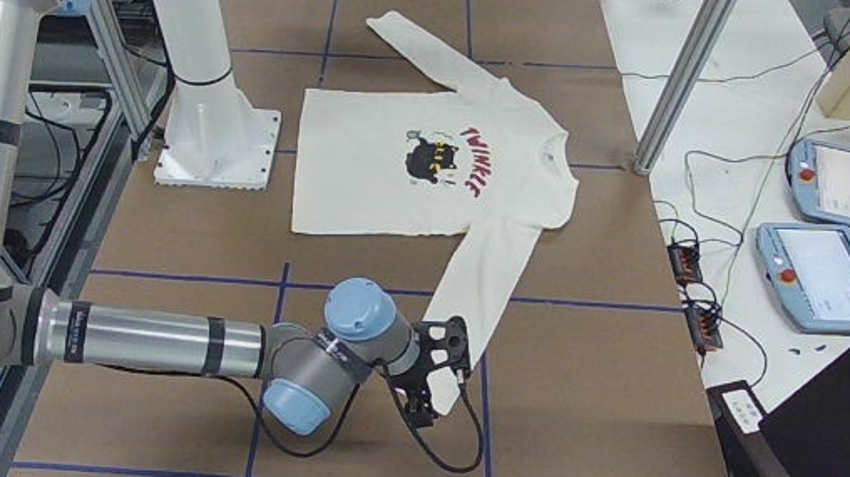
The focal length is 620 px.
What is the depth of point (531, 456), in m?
1.048
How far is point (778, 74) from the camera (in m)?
1.852
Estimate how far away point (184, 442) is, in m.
1.056
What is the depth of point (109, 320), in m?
0.753
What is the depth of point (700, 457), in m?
1.044
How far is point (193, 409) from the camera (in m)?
1.093
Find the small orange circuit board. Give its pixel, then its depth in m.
(683, 256), 1.381 m
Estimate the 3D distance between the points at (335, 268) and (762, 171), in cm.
115.7
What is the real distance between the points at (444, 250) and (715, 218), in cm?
71.7
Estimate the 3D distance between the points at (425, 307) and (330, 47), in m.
0.912
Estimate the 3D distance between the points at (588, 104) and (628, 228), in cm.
42.4
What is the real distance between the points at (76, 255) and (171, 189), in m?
1.179
